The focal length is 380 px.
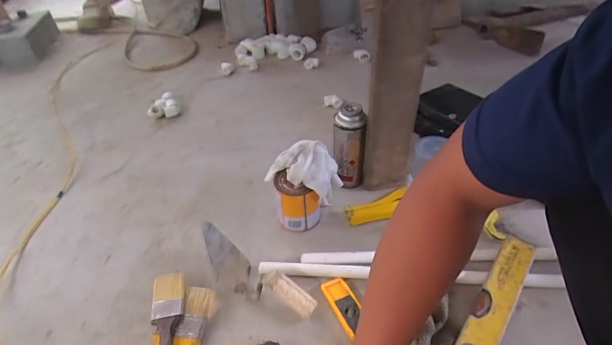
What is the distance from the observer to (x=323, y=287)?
0.63m

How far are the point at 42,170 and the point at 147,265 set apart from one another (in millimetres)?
512

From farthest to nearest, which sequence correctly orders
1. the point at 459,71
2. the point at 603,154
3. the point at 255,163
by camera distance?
1. the point at 459,71
2. the point at 255,163
3. the point at 603,154

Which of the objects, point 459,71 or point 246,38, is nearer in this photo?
point 459,71

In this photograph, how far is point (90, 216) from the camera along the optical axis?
0.82m

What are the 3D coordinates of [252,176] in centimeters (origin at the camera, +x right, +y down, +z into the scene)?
(-12.3, 0.8, 86.7)

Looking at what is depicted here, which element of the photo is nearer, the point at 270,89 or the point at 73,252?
the point at 73,252

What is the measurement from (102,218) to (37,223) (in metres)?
0.13

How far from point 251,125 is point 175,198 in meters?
0.29

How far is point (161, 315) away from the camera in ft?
1.90

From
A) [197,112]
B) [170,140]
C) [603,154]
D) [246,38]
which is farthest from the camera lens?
[246,38]

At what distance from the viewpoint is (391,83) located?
0.65 metres

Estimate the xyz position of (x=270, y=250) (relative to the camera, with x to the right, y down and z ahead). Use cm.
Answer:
(-6.6, 14.8, 71.2)

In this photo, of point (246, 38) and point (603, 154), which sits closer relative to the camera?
point (603, 154)

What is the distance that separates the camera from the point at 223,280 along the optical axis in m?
0.62

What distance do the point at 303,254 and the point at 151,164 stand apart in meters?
0.51

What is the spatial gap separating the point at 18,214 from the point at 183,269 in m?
0.44

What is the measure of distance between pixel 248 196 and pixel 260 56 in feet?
2.75

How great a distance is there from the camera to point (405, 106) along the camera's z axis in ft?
2.27

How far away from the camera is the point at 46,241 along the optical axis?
29.93 inches

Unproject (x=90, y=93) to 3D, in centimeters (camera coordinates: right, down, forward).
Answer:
(-71.9, -26.4, 125.8)

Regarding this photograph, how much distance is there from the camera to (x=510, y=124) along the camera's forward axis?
27.1 centimetres

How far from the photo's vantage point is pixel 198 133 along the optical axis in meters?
1.03
